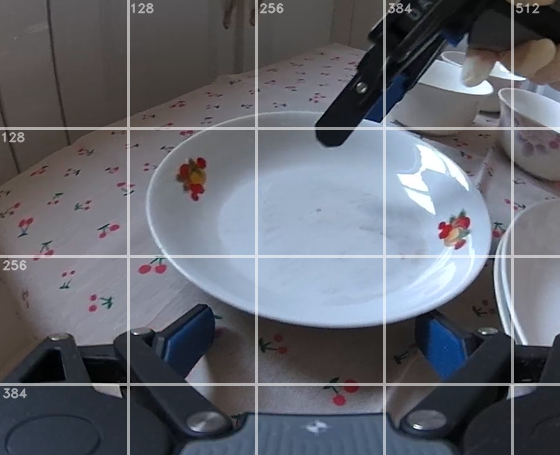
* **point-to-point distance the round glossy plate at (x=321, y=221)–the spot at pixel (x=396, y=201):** 5 centimetres
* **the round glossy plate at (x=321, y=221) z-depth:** 21 centimetres
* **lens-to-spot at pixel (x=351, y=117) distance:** 19 centimetres
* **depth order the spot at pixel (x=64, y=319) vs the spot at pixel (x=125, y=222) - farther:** The spot at pixel (x=125, y=222)
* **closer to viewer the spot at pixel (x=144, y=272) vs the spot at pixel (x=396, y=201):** The spot at pixel (x=144, y=272)
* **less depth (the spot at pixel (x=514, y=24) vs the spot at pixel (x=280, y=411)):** The spot at pixel (x=280, y=411)
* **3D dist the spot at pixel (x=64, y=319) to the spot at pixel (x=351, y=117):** 18 centimetres
